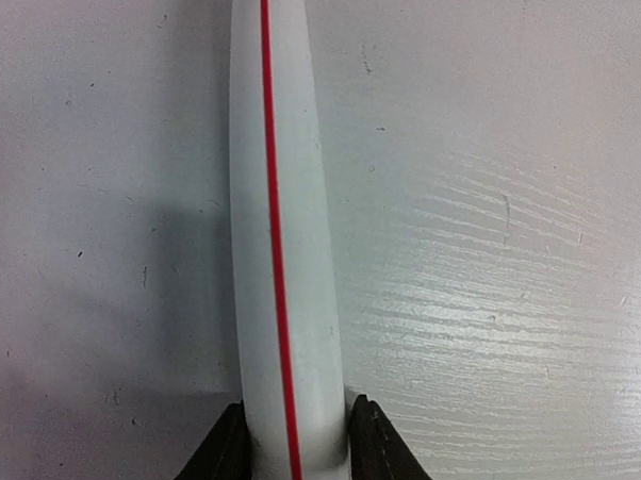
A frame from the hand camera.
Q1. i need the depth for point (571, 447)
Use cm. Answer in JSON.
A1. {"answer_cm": 9.4}

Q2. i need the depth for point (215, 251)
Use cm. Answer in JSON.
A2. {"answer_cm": 10.6}

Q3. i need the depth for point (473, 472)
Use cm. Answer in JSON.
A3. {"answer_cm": 9.4}

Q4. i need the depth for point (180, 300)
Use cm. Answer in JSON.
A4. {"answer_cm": 10.4}

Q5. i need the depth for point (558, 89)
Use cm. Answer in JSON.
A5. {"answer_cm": 11.7}

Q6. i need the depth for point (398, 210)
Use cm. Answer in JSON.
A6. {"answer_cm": 10.8}

